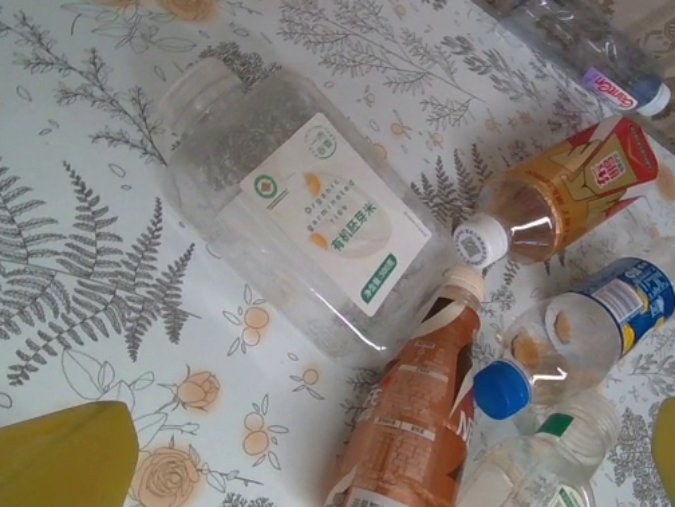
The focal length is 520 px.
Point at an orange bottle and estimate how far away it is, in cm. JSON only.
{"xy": [393, 499], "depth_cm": 22.3}
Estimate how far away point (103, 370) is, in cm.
23.1
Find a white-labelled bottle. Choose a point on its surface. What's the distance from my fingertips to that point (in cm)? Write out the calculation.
Where the fingertips would meet: pixel (393, 424), depth ≈ 9.4 cm
White-labelled bottle: pixel (527, 499), depth ≈ 27.0 cm
Ahead = object depth − fingertip depth = 27.0 − 9.4 = 17.6 cm
Right of the fingertips ≈ 7.3 cm
Down from the fingertips ≈ 10.4 cm
Distance = √(ahead² + right² + down²) = √(17.6² + 7.3² + 10.4²) = 21.7 cm
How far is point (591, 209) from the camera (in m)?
0.340
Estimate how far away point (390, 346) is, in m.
0.251
